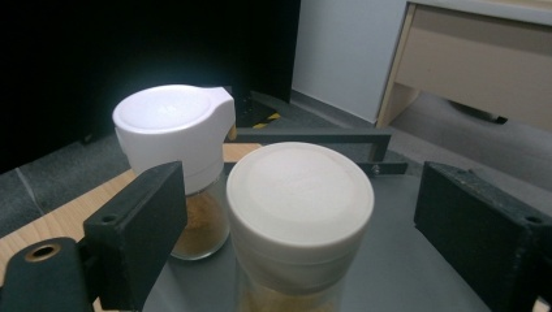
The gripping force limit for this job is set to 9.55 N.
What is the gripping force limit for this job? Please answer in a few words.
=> 9.55 N
The jar near (296,213) — depth?
=> 0.4 feet
What's the z-distance of pixel (428,86) from the camera?
=> 4.4 feet
How far back from the lens is pixel (61,185)?
=> 4.1 feet
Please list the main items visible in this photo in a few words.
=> Two white-lidded containers, dark gripper jaws, a wooden board, a grey surface and pale furniture.
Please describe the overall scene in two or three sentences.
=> Two clear containers with white lids stand between the dark jaws of a gripper, and brownish contents are visible inside them. A grey surface and a light wooden board lie beneath and beside them. In the background there are a dark area, a pale wall and a piece of light-coloured furniture.
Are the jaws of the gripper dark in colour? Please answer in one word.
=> Yes
Farther one, pixel (327,251) or pixel (54,180)?
=> pixel (54,180)
